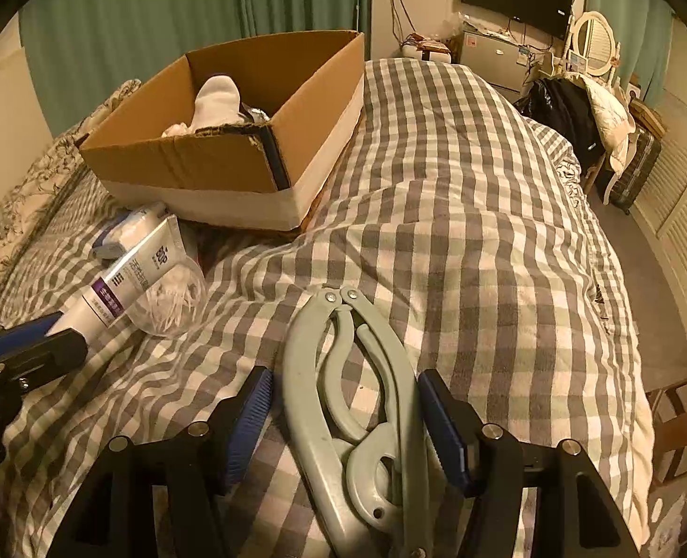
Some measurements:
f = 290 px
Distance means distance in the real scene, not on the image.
As the crow flies, the point at (337,456) to the point at (474,360) is 6.6 centimetres.
From the lens, the point at (463,404) is about 8.4 centimetres away.
Between the point at (437,264) and the point at (450,83), the nearer to the camera turns out to be the point at (437,264).
